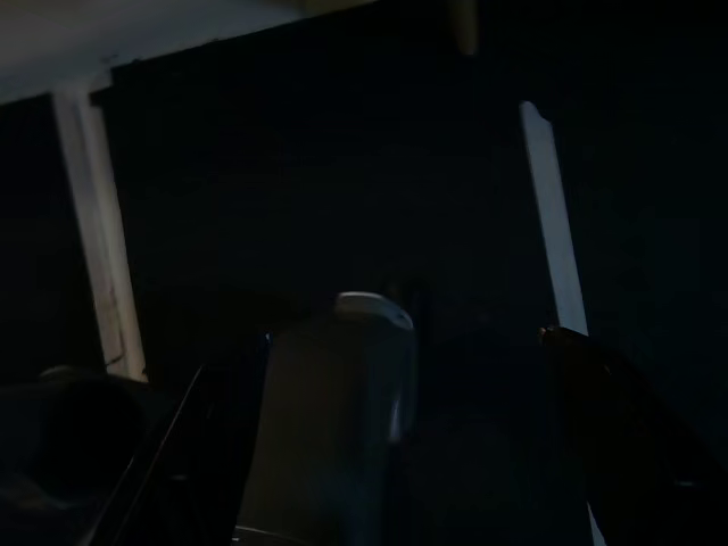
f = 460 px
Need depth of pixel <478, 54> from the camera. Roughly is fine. Close to 24 in.
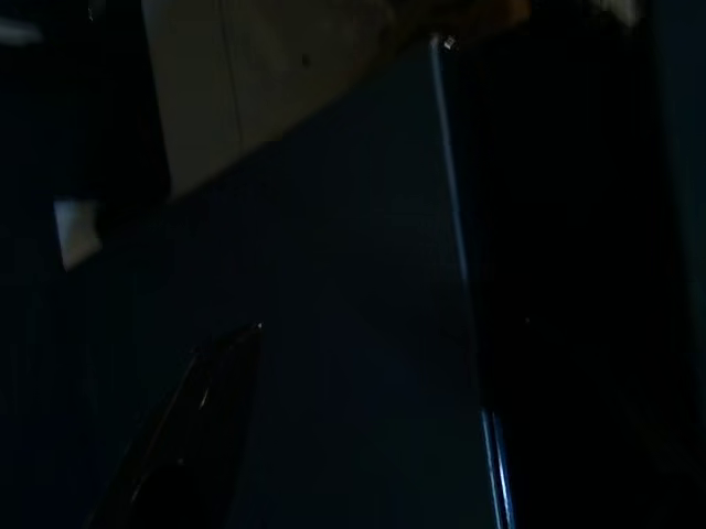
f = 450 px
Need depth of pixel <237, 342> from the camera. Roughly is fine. Close to 4 in.
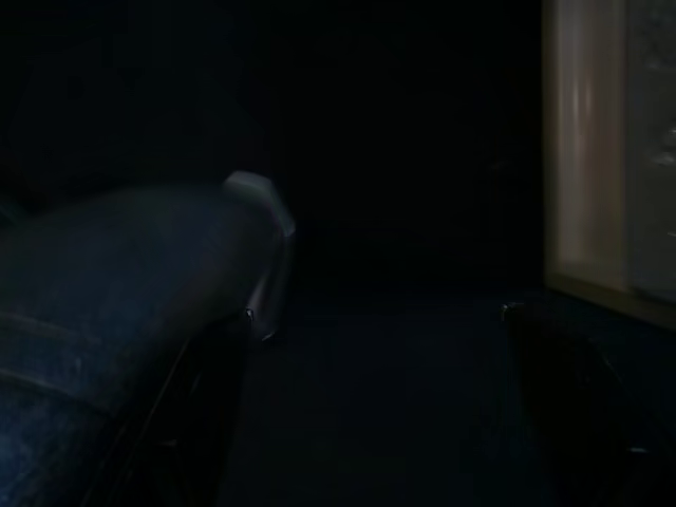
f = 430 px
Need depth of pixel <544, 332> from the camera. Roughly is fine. Close to 4 in.
